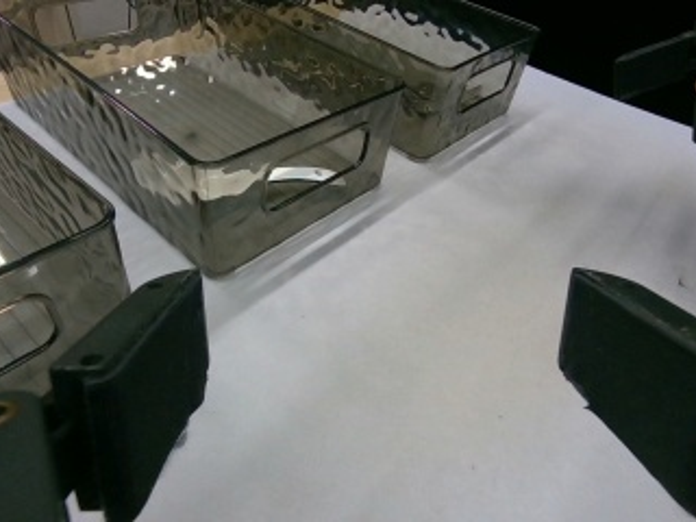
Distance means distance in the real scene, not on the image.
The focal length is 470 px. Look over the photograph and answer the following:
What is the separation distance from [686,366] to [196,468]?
0.585 ft

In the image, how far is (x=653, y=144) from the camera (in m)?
0.451

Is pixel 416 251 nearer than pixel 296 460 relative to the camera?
No

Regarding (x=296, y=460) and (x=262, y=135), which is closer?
(x=296, y=460)

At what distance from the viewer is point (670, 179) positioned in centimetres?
40.7

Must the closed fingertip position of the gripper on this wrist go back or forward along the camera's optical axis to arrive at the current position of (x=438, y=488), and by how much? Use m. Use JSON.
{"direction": "forward", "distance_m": 0.082}

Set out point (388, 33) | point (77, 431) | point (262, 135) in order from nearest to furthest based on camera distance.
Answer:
point (77, 431)
point (262, 135)
point (388, 33)

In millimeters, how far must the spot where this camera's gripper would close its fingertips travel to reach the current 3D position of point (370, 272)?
166

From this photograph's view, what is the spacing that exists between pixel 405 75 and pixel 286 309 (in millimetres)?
195

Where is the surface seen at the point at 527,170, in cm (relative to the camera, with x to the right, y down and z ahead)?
(14.7, -7.4, 38.4)

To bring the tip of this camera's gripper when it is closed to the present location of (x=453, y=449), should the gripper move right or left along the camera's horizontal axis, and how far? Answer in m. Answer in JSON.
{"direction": "right", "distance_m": 0.037}

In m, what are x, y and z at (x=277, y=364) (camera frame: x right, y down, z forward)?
(-0.034, 0.050, 0.228)

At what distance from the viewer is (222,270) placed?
25.8 centimetres

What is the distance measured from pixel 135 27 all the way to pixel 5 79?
11.3 centimetres

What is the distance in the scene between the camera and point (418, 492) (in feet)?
0.635

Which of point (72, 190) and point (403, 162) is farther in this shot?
point (403, 162)

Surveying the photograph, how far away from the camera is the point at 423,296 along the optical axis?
271mm

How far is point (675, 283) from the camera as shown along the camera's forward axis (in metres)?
0.307

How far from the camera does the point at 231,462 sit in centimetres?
19.3

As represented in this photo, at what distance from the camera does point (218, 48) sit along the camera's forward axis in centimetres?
40.2

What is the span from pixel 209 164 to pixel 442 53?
0.346 metres

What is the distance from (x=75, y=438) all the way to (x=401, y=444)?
0.547 feet

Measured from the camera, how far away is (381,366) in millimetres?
235

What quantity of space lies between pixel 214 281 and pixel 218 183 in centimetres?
6.5

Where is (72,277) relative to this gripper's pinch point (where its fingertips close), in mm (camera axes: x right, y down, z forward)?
(-112, -1, 62)

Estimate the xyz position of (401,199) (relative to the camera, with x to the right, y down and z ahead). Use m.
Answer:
(0.038, -0.044, 0.334)

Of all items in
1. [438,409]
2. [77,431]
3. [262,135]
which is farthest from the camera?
[262,135]
